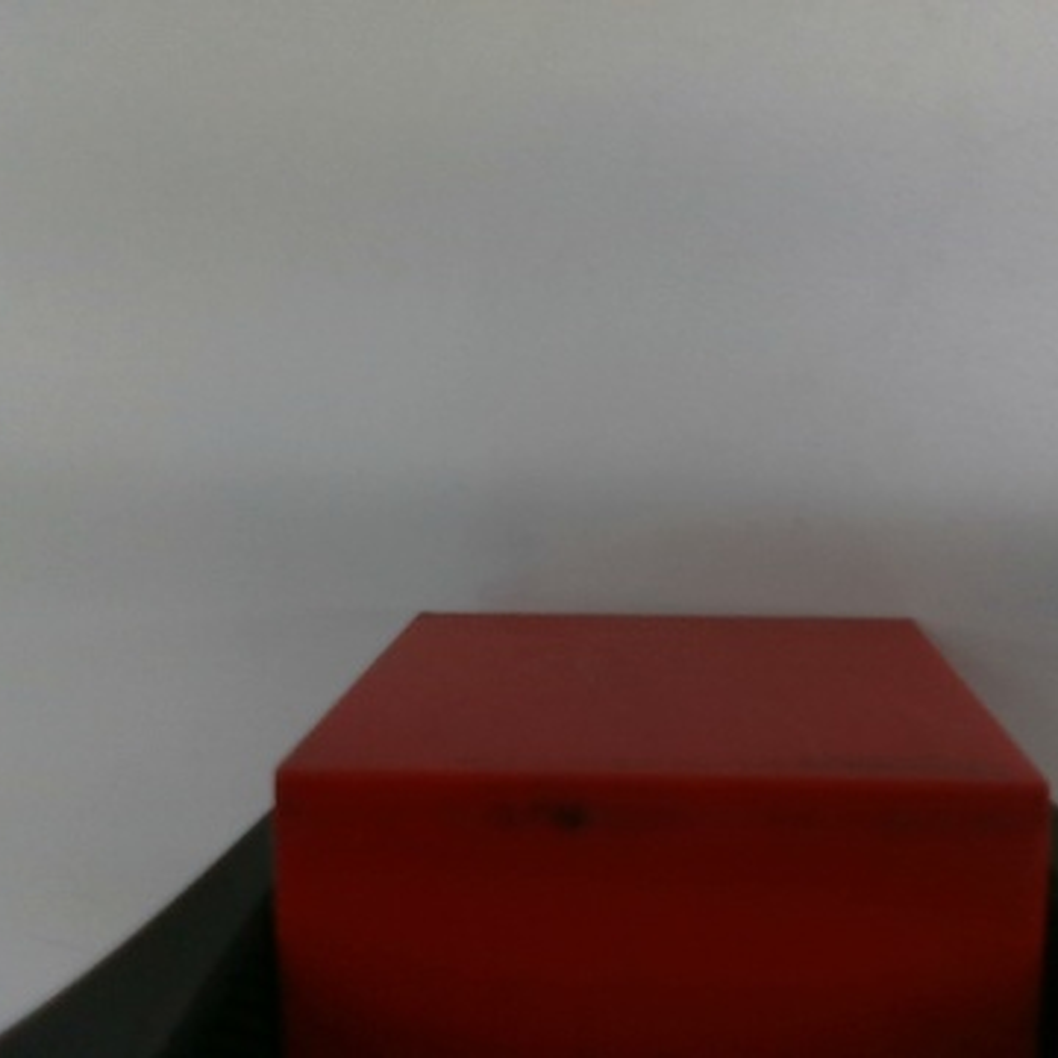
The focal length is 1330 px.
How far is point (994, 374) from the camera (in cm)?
12.9
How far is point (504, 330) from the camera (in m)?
0.136
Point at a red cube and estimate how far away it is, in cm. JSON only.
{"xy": [662, 830], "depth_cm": 9.2}
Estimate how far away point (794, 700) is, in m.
0.110
